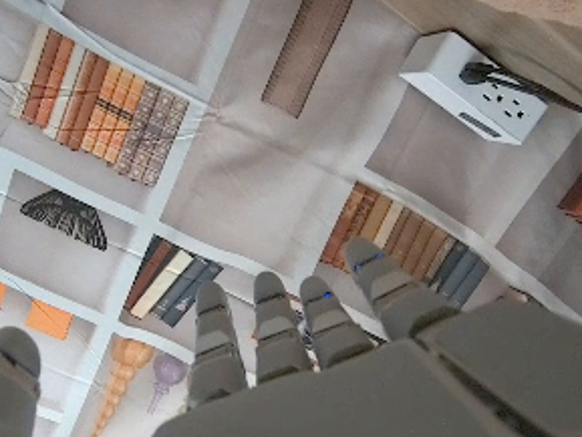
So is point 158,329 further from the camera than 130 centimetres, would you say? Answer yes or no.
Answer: No
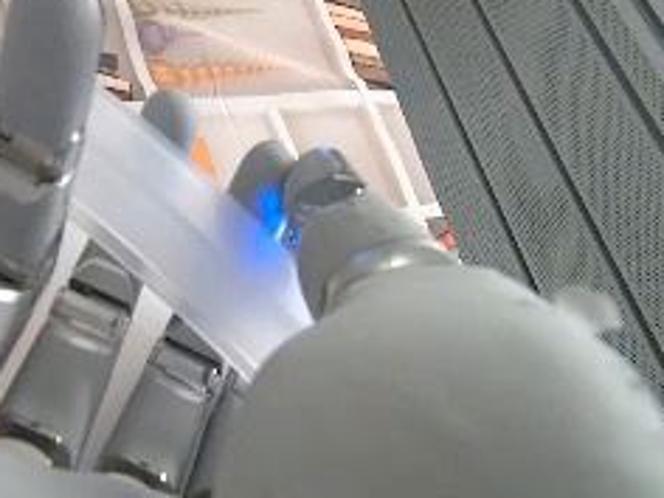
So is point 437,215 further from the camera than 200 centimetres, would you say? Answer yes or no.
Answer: No
